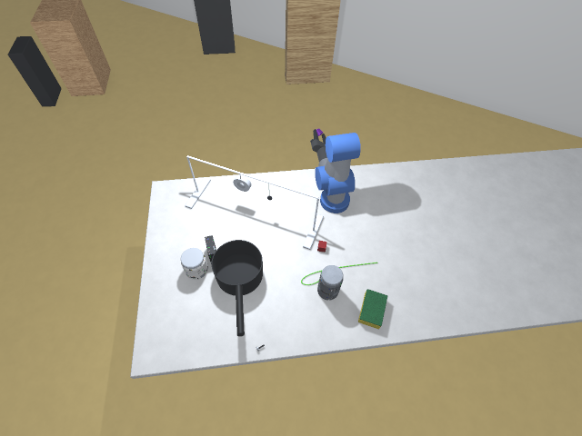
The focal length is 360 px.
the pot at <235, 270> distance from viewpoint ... 1.29 metres.
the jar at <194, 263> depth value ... 1.20 metres.
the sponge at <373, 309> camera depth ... 1.19 metres.
